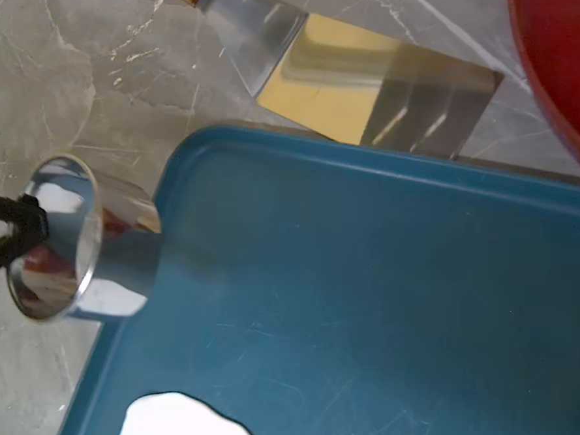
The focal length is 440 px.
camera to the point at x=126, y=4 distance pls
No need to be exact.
391 millimetres
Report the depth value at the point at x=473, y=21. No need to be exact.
294 millimetres
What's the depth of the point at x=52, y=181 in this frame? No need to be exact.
231 millimetres
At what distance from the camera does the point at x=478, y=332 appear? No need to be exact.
223 millimetres
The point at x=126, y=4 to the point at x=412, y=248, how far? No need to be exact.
312 millimetres
